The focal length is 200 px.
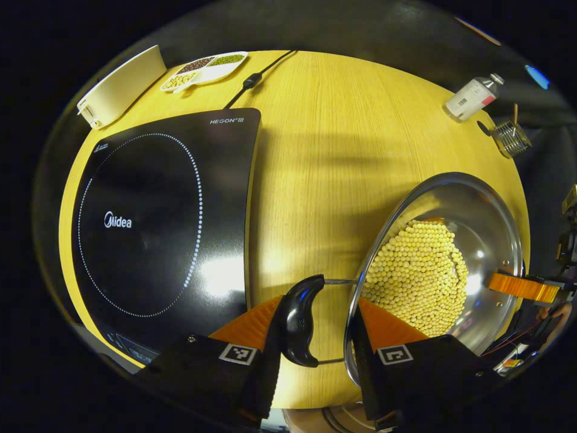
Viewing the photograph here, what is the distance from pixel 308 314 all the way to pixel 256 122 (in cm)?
17.8

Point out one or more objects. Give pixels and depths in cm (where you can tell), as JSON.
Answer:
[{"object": "white bottle", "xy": [471, 96]}, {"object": "steel pot", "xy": [475, 216], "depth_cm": 14.0}, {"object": "black induction cooktop", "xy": [144, 222]}, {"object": "power cord", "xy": [252, 78]}, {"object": "small wire basket", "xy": [511, 138]}, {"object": "white box", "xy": [119, 84]}]

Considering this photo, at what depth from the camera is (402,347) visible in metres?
0.054

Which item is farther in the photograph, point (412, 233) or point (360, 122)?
point (360, 122)

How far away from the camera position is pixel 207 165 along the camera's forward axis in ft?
0.474

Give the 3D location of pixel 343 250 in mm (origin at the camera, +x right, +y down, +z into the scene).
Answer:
(53, 38, 179)

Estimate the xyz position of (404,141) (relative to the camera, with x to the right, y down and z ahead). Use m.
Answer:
(0.152, -0.119, 0.208)

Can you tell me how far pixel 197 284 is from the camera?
0.418ft

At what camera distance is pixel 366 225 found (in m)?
0.184

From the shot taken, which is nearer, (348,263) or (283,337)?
(283,337)

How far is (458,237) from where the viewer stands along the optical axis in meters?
0.163

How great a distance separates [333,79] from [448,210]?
0.284m

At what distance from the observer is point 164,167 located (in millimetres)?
142

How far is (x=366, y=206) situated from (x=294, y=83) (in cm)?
23.9

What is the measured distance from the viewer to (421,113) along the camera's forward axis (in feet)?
0.729

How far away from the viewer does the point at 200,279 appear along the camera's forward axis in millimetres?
128

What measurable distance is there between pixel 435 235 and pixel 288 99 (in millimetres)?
272

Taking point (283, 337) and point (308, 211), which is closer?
point (283, 337)
